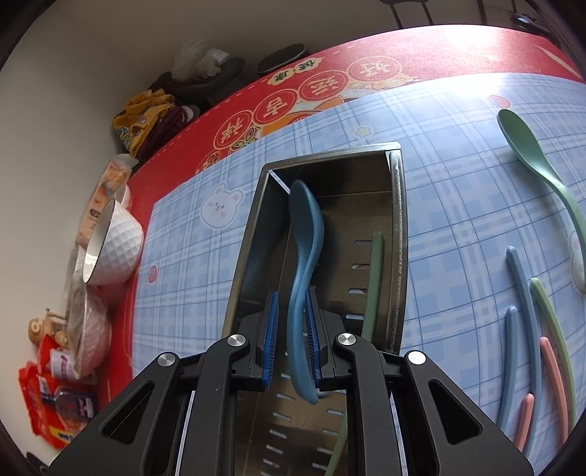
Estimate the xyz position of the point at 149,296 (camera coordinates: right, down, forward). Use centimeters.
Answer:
(-18.1, 6.8, 24.9)

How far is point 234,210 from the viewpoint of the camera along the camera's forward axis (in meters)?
0.218

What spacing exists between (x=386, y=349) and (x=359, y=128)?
0.182 m

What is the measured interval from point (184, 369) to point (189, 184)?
0.917 ft

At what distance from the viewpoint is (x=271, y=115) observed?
26.1 centimetres

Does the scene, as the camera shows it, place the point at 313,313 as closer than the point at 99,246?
Yes

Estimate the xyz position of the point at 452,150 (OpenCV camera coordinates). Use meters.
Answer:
(0.127, -0.072, 0.130)

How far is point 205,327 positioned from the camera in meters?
0.184

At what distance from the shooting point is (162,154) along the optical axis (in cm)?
43.4

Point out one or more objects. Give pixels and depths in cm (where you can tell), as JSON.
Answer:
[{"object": "green spoon", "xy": [527, 154]}, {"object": "slotted steel utensil holder", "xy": [397, 227], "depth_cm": 9.7}, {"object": "green chopstick", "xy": [373, 278], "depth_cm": 12.8}, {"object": "blue spoon", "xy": [306, 234], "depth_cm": 14.3}]

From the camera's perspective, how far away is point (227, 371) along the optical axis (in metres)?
0.062

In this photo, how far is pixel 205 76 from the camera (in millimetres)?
662

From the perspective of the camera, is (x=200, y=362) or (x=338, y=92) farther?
(x=338, y=92)

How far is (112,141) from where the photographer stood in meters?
0.609

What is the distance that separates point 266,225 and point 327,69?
0.877 feet

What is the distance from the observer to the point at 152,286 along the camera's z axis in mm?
251

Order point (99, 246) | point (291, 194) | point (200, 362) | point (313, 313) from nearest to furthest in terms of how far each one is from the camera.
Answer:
1. point (200, 362)
2. point (313, 313)
3. point (291, 194)
4. point (99, 246)

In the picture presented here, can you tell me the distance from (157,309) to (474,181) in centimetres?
33.4
